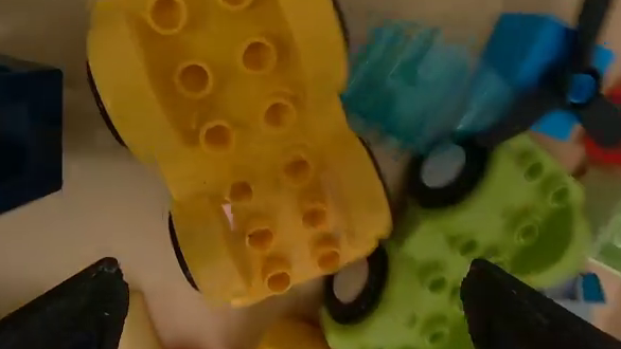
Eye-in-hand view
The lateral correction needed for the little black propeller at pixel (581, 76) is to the right.
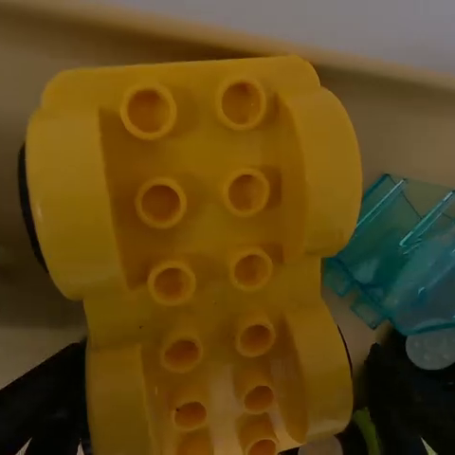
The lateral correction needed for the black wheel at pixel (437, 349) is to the right.
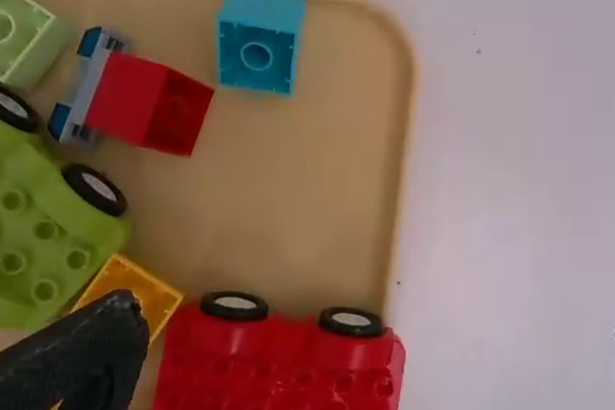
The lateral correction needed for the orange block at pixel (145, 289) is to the left.
